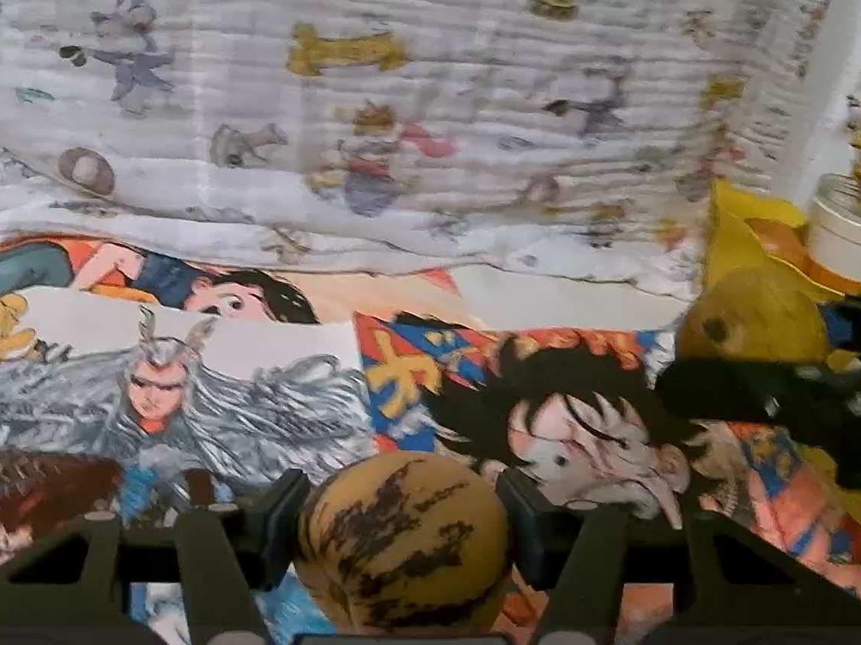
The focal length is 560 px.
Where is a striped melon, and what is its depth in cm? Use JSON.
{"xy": [403, 536], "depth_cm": 10.7}
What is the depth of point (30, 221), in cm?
29.3
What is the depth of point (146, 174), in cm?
31.0
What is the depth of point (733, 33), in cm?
34.1
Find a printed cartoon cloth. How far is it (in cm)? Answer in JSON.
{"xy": [302, 43], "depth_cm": 28.7}
